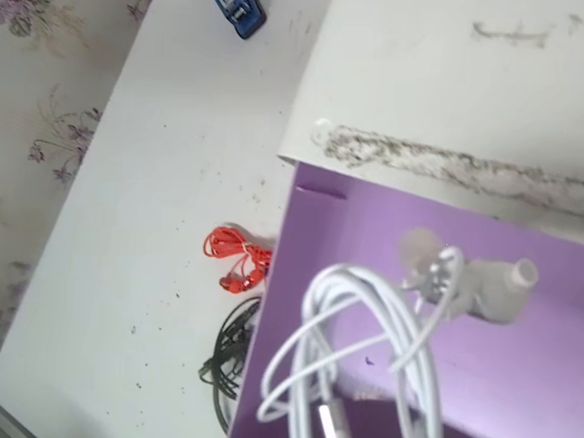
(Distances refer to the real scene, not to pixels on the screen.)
point-to-point distance point (30, 371)–point (503, 436) = 59.1 centimeters
point (30, 371) distance from viewpoint = 66.6 centimeters
point (250, 281) depth value = 49.7 centimeters
nearer to lens (point (188, 141) / point (503, 436)) = Point (503, 436)
less depth (point (55, 83) vs point (193, 410)) = Point (193, 410)
